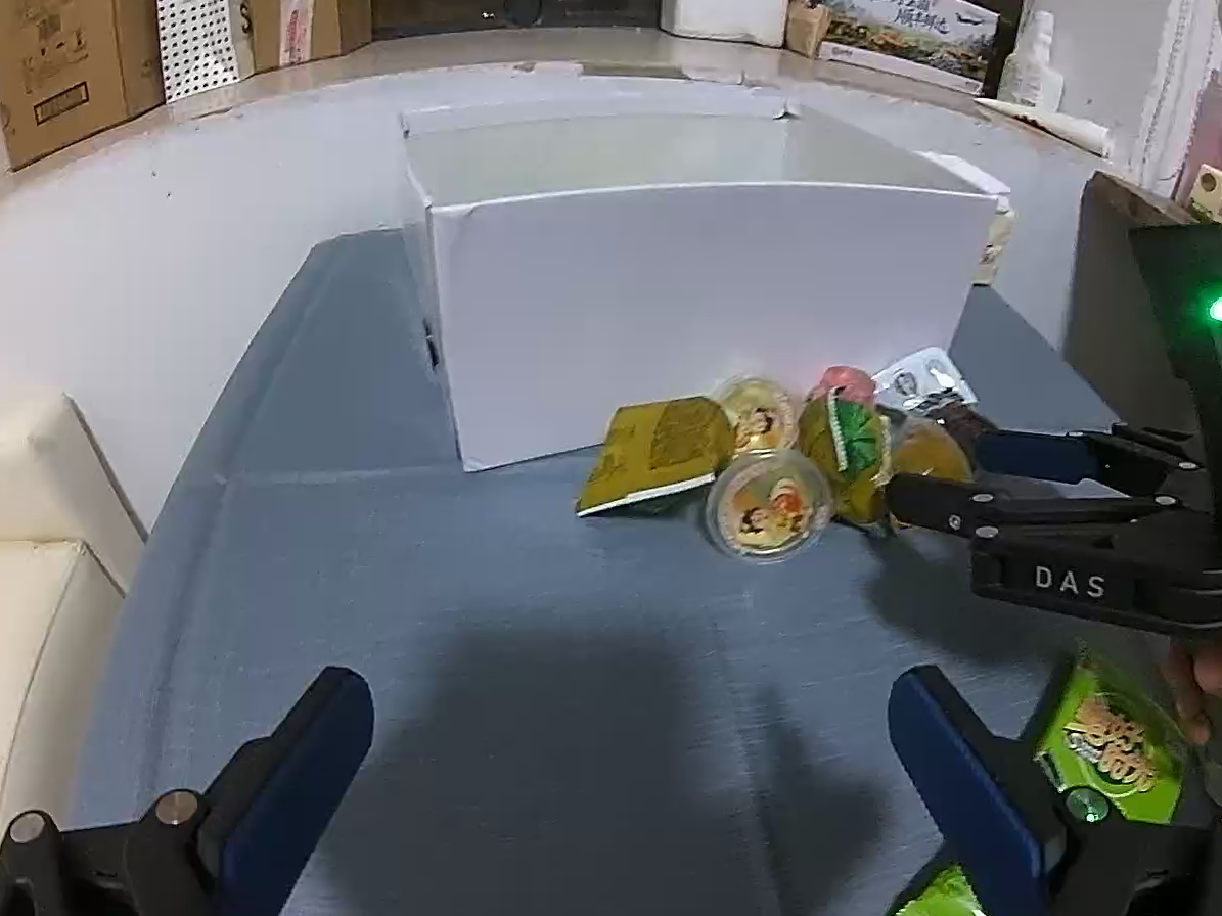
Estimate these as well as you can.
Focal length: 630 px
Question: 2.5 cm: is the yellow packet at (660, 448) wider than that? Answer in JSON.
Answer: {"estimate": true}

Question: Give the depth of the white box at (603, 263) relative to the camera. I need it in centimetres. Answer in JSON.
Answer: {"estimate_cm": 21.8}

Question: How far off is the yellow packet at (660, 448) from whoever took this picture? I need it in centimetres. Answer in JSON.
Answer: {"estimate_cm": 23.5}

